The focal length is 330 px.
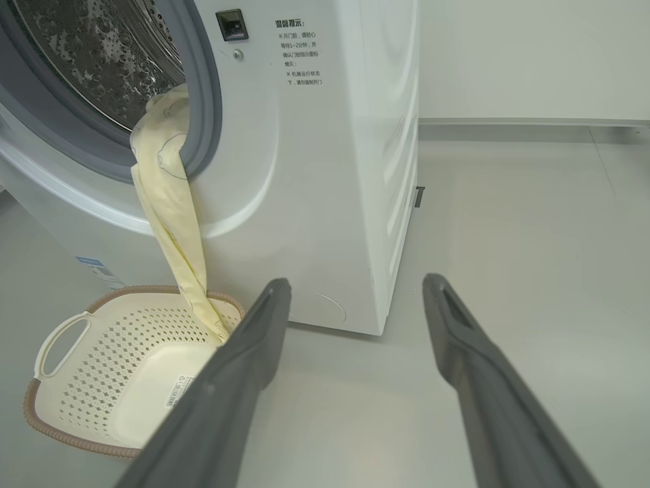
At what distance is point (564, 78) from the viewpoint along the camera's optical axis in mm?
729

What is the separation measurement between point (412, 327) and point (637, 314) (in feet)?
1.233

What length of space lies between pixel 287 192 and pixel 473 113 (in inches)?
28.20

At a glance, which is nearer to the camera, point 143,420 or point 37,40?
point 37,40

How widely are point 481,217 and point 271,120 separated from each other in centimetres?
55.9

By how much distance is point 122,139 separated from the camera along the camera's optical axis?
500 millimetres

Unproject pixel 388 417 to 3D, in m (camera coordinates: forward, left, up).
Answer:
(0.480, -0.093, -0.252)

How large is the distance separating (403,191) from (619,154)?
25.17 inches

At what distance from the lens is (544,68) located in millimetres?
727

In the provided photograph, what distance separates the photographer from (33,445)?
0.571 metres

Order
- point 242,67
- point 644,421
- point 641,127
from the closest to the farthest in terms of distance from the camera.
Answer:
1. point 242,67
2. point 644,421
3. point 641,127

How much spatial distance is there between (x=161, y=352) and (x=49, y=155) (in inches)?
14.34

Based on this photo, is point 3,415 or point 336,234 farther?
point 3,415

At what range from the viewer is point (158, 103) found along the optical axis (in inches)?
19.39

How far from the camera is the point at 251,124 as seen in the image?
0.336 m

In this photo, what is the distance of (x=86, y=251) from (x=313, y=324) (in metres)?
0.429

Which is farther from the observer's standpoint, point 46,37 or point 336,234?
point 46,37

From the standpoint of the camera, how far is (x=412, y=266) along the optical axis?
65.5cm

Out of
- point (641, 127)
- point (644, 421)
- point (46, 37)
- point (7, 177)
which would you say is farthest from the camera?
point (641, 127)

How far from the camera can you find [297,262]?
0.452 meters

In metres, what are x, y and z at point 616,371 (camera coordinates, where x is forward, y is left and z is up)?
(0.450, -0.434, -0.191)

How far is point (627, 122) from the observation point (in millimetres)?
751

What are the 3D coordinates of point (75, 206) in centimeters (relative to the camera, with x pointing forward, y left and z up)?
(52.2, 36.7, 5.6)
